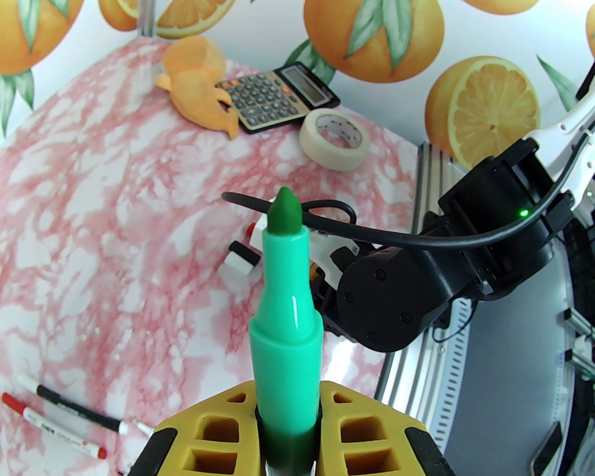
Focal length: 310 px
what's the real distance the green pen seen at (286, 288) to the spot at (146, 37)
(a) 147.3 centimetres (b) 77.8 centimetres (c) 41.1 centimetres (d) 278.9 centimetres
b

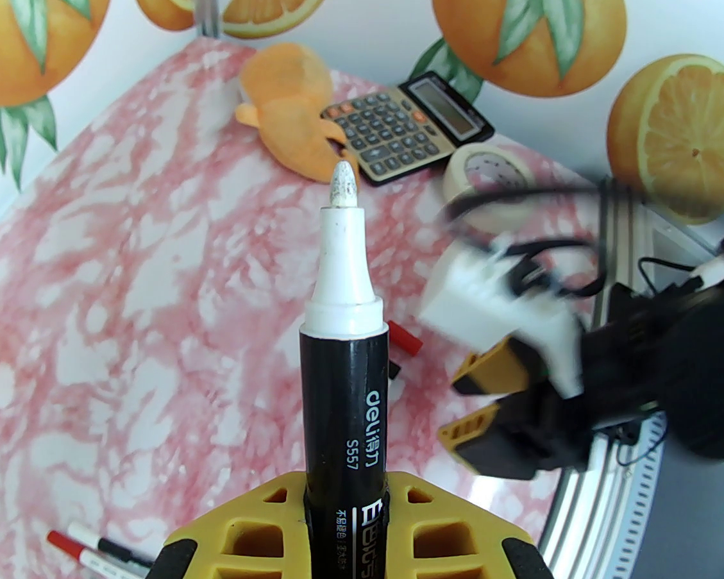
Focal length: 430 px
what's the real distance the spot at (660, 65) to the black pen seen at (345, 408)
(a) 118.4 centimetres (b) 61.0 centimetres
b

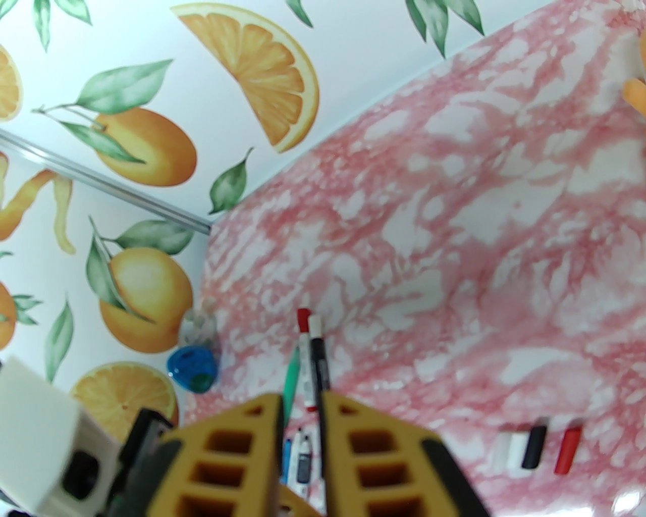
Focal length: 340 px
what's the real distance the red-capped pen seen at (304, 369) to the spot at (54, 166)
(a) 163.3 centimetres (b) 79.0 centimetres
b

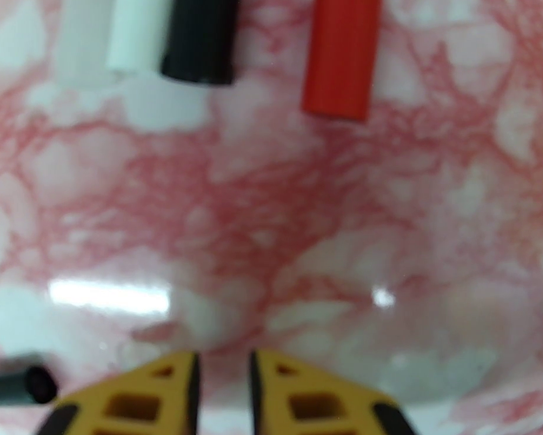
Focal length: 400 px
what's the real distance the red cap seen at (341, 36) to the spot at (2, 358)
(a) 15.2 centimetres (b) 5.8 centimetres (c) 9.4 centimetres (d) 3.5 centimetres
a

